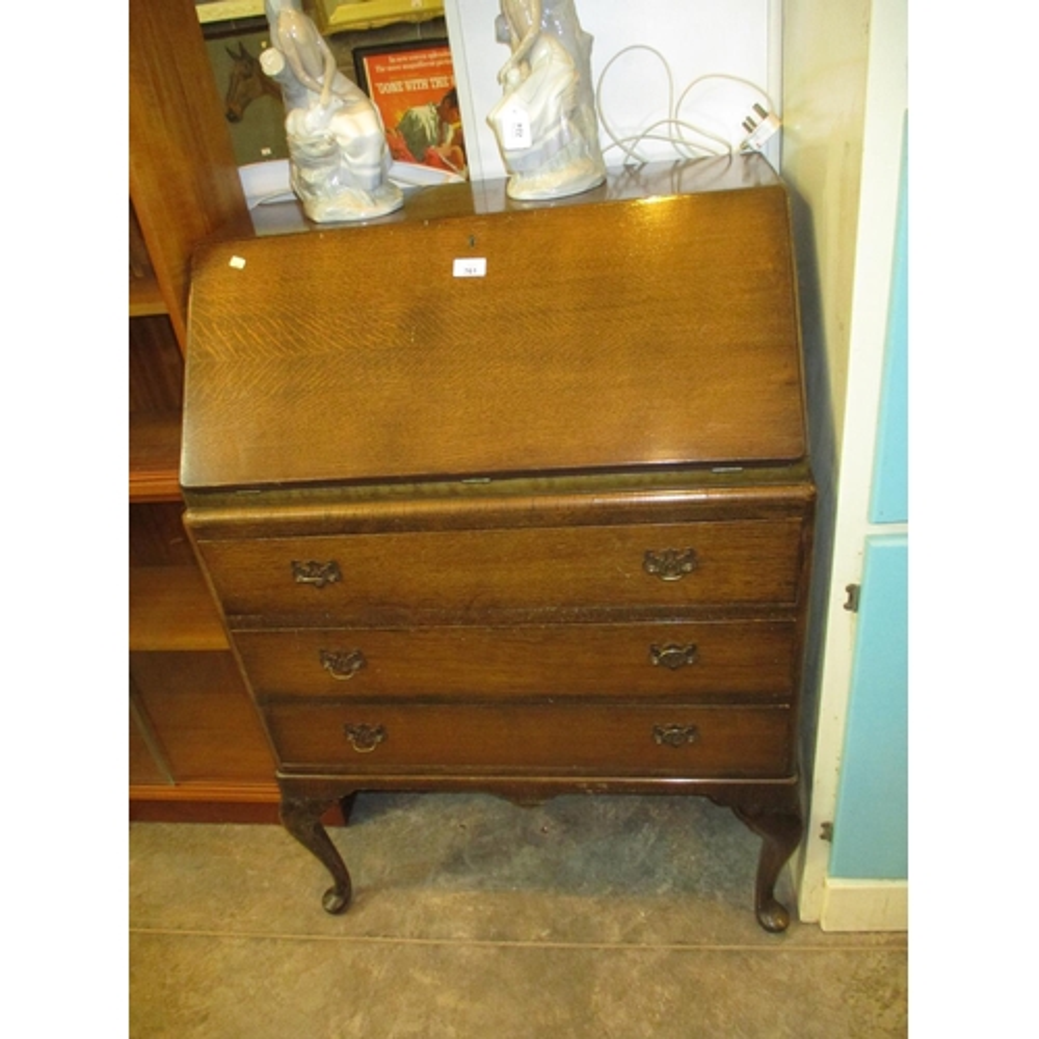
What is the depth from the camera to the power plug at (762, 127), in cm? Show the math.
Edges: (770, 110), (742, 151)
Physical size across the view ≈ 8.5 cm
Size in pixels = √((770 - 742)² + (151 - 110)²) = 50 px
Focal length ≈ 770 px
Distance from the camera = focal length × physical size / size in pixels = 770 × 8.5 / 50 = 130.9 cm
